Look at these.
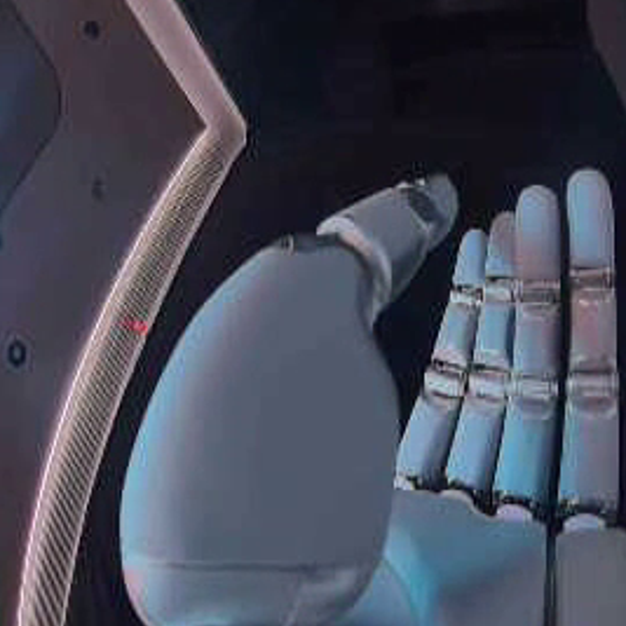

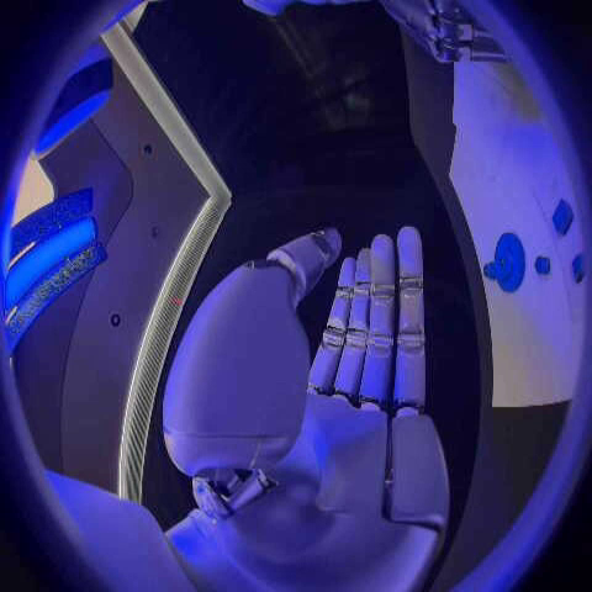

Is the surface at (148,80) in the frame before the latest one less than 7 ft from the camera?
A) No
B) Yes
B)
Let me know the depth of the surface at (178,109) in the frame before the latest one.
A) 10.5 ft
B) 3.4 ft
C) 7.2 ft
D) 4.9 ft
D)
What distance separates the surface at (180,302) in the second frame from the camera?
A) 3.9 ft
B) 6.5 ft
A)
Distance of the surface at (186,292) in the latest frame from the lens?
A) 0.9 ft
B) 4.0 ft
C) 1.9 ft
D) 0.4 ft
B)
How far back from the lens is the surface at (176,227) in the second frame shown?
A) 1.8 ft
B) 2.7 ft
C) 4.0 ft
C)
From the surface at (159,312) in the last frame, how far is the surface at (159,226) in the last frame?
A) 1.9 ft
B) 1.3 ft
A)
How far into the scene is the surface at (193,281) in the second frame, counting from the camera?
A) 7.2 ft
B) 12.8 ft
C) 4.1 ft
C)
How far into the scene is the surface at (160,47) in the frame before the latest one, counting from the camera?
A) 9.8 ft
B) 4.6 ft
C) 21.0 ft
B)
